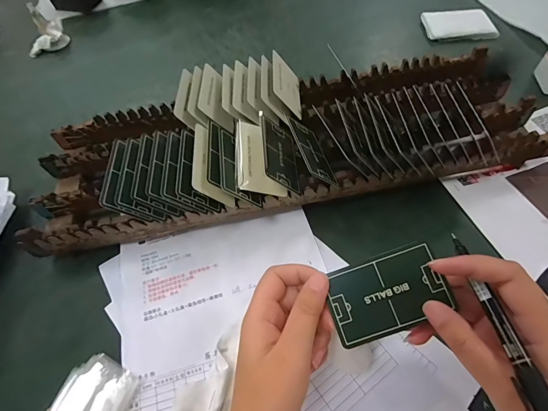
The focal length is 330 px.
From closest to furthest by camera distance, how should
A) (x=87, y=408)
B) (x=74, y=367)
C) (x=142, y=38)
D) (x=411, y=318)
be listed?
(x=411, y=318), (x=87, y=408), (x=74, y=367), (x=142, y=38)

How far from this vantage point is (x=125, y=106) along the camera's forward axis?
51.7 cm

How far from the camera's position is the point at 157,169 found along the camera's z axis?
0.323m

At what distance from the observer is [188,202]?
32.0cm

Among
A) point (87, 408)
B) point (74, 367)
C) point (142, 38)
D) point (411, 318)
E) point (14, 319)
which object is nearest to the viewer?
point (411, 318)

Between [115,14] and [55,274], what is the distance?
1.858ft

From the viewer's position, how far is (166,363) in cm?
30.7

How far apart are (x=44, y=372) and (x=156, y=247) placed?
15.0cm

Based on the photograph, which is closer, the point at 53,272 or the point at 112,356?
the point at 112,356

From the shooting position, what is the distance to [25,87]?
0.560 metres

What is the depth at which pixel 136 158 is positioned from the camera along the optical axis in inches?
13.14

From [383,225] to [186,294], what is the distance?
0.738ft

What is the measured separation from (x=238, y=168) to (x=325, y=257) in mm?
130

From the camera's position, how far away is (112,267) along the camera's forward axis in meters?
0.366

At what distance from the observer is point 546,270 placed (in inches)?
12.15

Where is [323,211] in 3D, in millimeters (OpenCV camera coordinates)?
(59, 7, 380)

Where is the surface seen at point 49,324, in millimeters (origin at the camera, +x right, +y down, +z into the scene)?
(-229, 122, 343)

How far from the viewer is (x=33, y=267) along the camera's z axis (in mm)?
376

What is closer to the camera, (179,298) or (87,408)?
(87,408)

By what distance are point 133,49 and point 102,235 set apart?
40.7 centimetres

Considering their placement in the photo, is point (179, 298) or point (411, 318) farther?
point (179, 298)

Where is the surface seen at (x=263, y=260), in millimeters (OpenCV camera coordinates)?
(-11, 59, 353)

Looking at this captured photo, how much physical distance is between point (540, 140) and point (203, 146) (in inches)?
14.12
